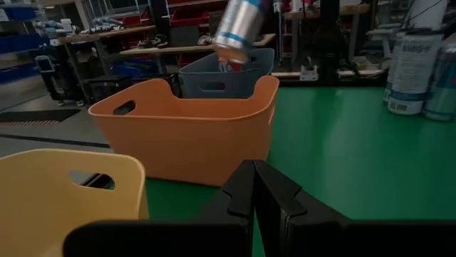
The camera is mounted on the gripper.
Cropping away the upper part of the picture bit by bit, which of the white can at (422,43) or the grey can at (439,111) is the last to remain? -> The grey can.
After flipping this image so left swaps with right, is the white can at (422,43) on the right or left? -> Left.
Should a planner that only sees the right half of the picture be able to grasp the grey can at (439,111)? -> Yes.
